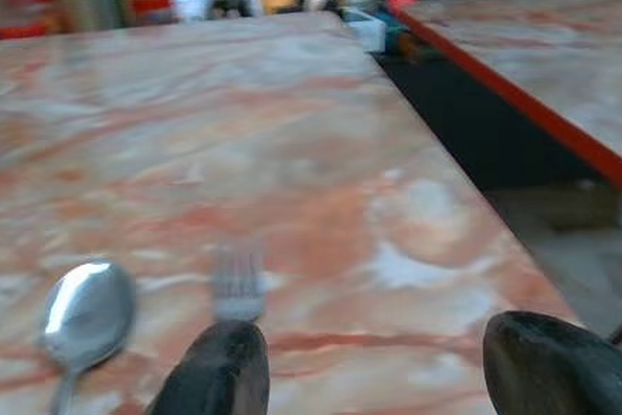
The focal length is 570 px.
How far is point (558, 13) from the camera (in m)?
0.754
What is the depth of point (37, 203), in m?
0.383
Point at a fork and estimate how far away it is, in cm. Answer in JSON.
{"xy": [237, 283], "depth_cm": 28.7}
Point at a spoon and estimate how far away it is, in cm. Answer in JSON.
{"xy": [88, 320], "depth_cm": 25.1}
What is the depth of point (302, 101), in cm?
51.7
